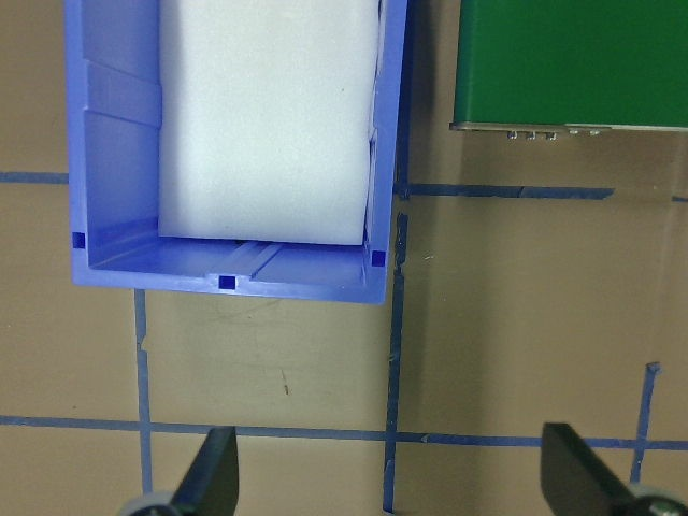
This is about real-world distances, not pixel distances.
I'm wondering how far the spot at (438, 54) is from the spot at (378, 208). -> Around 18.5 centimeters
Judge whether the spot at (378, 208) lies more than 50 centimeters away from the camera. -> No
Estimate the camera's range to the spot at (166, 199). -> Around 41.6 centimeters
